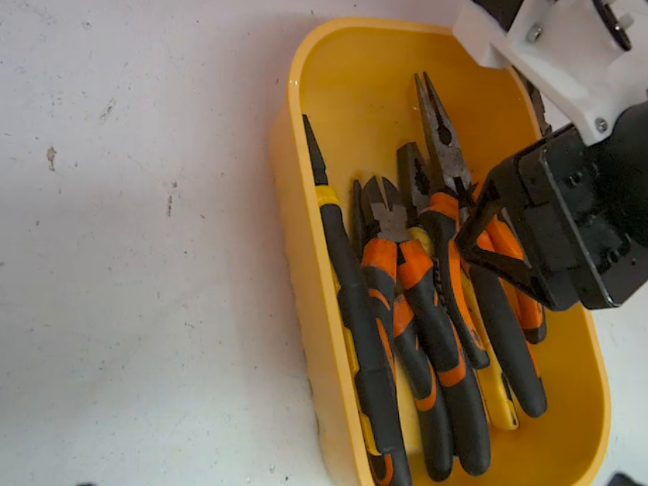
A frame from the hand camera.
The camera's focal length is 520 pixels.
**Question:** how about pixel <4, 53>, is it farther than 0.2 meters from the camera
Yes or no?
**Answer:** Yes.

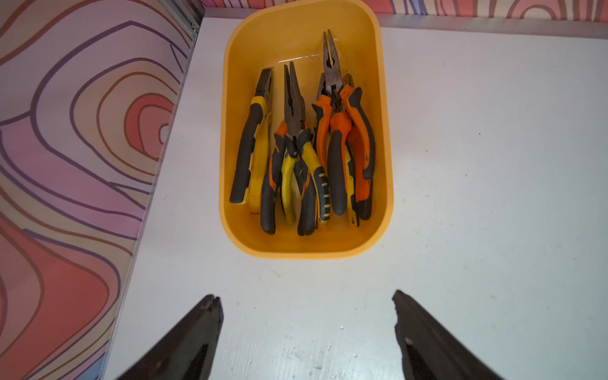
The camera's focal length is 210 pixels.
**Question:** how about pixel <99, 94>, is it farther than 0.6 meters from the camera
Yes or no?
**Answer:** No.

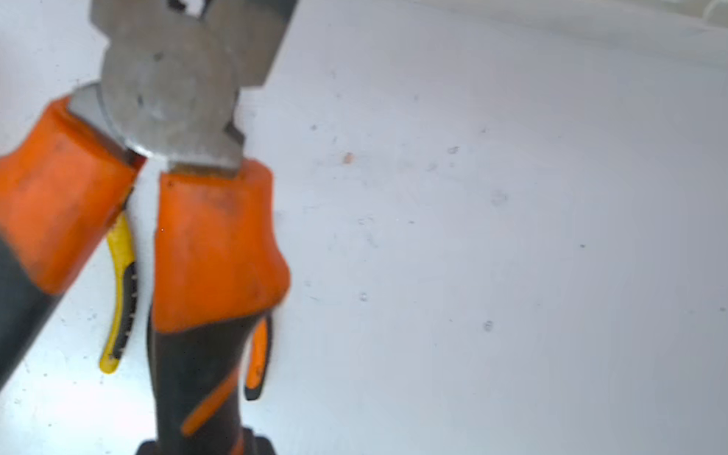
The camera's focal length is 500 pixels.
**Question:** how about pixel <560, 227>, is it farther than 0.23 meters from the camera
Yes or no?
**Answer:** Yes.

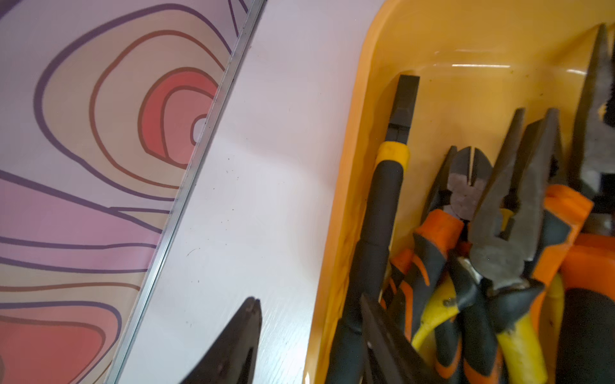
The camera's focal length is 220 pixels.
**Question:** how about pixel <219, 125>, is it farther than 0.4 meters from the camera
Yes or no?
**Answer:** No.

